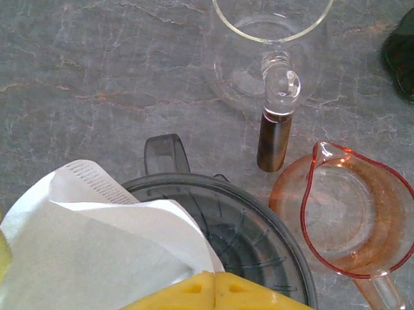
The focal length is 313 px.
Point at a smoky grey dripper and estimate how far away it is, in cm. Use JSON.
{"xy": [277, 237], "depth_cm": 11.8}
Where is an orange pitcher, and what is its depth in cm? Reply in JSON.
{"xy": [349, 213], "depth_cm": 27.9}
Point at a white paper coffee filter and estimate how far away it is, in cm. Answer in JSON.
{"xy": [77, 261], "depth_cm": 10.9}
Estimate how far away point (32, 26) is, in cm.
32.5
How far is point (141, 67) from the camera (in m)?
0.31
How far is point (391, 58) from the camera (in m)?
0.28
